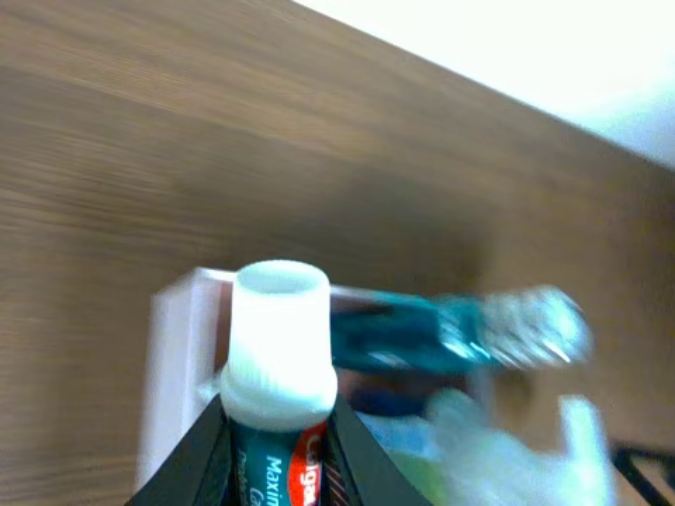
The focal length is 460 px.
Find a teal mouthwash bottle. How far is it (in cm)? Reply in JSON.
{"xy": [279, 378], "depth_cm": 7.9}
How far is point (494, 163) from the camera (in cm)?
51.0
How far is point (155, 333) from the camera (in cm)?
29.4
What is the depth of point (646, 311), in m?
0.592
